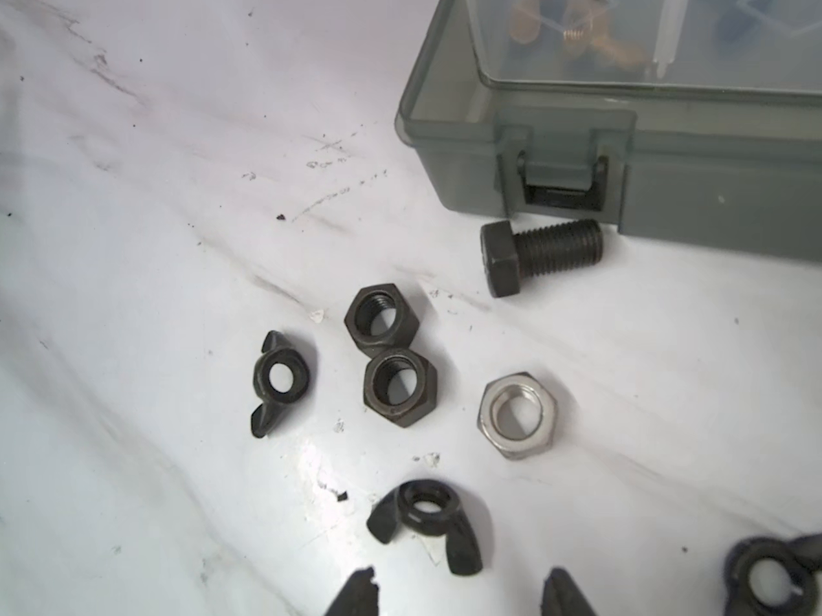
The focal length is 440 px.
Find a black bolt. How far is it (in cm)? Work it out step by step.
Position in the image: (542, 253)
Opposite edges: (483, 263), (603, 235)
Span in pixels = √((603 − 483)² + (263 − 235)²) = 123 px
Real span ≈ 4.2 cm
Depth = focal length × real span / span in pixels = 440 × 4.2 / 123 = 15.0 cm
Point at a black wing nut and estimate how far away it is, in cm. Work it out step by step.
Position in the image: (426, 522)
Opposite edges: (381, 499), (477, 540)
Span in pixels = √((477 − 381)² + (540 − 499)²) = 104 px
Real span ≈ 3.3 cm
Depth = focal length × real span / span in pixels = 440 × 3.3 / 104 = 14.0 cm
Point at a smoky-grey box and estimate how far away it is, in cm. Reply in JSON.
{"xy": [791, 200], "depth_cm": 11.6}
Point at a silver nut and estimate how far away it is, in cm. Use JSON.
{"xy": [517, 415], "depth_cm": 14.8}
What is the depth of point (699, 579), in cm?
12.3
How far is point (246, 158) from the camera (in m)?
0.221
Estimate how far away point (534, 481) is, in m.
0.141
